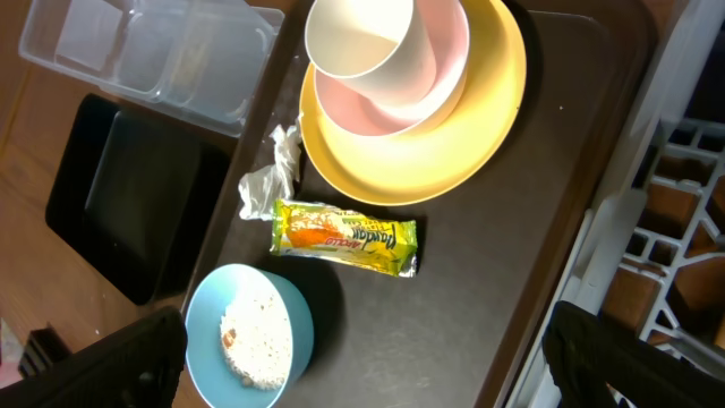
Tell me where the white cup is, measured from the fingertips: x, y, z in m, camera axes x right, y up, z backward. (0.005, 0.140, -0.136)
In m, what is the displacement from the camera's optical center to the green-and-yellow wrapper? Use the axes x right, y up, z backward. (-0.032, -0.025, -0.312)
